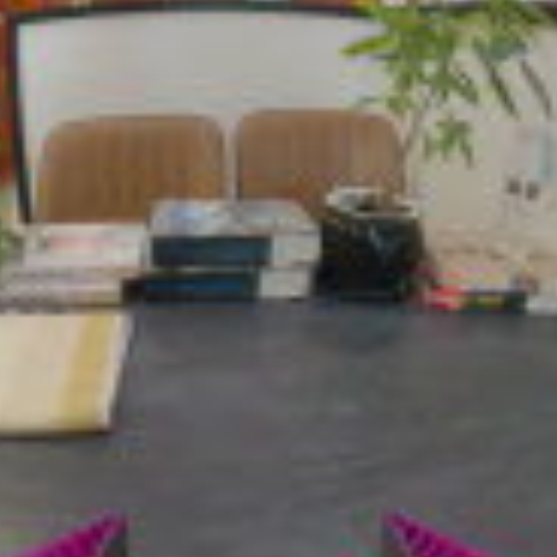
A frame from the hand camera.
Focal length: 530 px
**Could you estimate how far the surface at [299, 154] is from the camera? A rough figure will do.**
Roughly 123 centimeters

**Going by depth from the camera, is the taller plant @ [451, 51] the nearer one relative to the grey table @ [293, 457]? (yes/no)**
No

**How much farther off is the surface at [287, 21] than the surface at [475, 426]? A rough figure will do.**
Roughly 109 centimeters

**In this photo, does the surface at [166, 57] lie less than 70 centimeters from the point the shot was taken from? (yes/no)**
No

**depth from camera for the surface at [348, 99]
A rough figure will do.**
Roughly 168 centimeters

